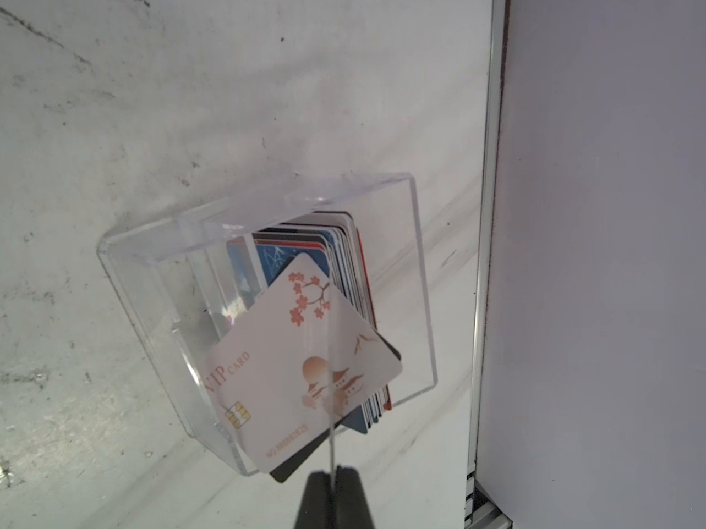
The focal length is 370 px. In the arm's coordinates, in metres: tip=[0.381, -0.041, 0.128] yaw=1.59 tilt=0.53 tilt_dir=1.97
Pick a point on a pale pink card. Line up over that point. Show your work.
Pale pink card: pixel (276, 370)
Spot straight below the gripper: (253, 373)
Error right in the image ≈ 0.008 m
Error up in the image ≈ 0.002 m
Image right, in the arm's axes = (cos(yaw), sin(yaw)) = (cos(1.59), sin(1.59)) = (-0.019, 1.000)
Image up, in the arm's axes = (-sin(yaw), cos(yaw)) = (-1.000, -0.019)
Move = error right × image right + error up × image up = 0.008 × (-0.019, 1.000) + 0.002 × (-1.000, -0.019) = (-0.002, 0.008) m
Target = tip + move = (0.381, -0.041) + (-0.002, 0.008) = (0.379, -0.033) m
Length of the move = √((-0.002)² + 0.008²) = 0.008 m
Lined up before the move (within 0.02 m)? 0.008 < 0.02, so yes
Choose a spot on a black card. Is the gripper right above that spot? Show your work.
Black card: pixel (288, 469)
Spot straight below the gripper: (253, 373)
Error right in the image ≈ 0.011 m
Error up in the image ≈ -0.043 m
Image right, in the arm's axes = (cos(yaw), sin(yaw)) = (cos(1.59), sin(1.59)) = (-0.019, 1.000)
Image up, in the arm's axes = (-sin(yaw), cos(yaw)) = (-1.000, -0.019)
Move = error right × image right + error up × image up = 0.011 × (-0.019, 1.000) + (-0.043) × (-1.000, -0.019) = (0.043, 0.012) m
Target = tip + move = (0.381, -0.041) + (0.043, 0.012) = (0.424, -0.029) m
Length of the move = √(0.043² + 0.012²) = 0.045 m
Lined up (within 0.02 m)? 0.045 ≥ 0.02, so no
